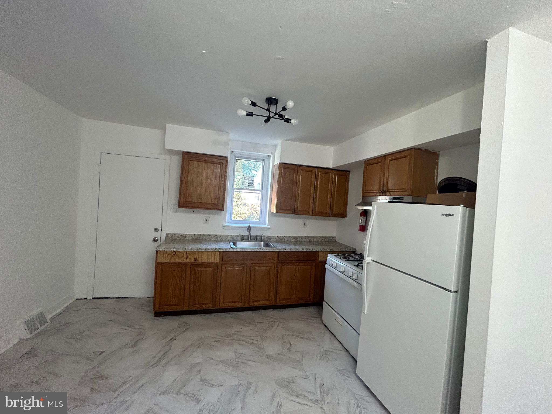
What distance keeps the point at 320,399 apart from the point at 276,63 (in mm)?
2523

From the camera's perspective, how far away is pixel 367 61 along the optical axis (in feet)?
4.89

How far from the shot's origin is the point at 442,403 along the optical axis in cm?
134

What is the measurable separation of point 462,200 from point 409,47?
999mm

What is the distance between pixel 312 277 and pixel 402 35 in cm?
291

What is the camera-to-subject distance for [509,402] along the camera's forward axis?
1.23 m

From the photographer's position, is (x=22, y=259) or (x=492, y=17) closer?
(x=492, y=17)

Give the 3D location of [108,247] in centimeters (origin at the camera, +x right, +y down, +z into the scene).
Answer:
(-235, 57, 323)

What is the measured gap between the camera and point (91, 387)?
1.76m

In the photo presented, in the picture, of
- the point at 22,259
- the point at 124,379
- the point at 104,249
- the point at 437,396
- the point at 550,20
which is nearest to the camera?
the point at 550,20

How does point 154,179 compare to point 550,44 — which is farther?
point 154,179

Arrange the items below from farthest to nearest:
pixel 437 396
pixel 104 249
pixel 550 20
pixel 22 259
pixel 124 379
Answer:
pixel 104 249 → pixel 22 259 → pixel 124 379 → pixel 437 396 → pixel 550 20

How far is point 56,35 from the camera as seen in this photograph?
144 centimetres

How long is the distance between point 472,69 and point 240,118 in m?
2.07

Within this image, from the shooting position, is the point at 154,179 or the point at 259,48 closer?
the point at 259,48

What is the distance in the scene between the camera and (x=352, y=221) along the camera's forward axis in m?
3.65

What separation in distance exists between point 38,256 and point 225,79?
269 cm

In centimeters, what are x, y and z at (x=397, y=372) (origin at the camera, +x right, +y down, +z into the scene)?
(86, 117, 162)

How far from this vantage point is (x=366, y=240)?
80.0 inches

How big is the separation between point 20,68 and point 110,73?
0.74 metres

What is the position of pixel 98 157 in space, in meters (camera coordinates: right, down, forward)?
(-2.44, -0.68, 3.17)

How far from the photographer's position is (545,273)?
1277mm

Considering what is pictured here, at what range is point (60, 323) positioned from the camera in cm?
258
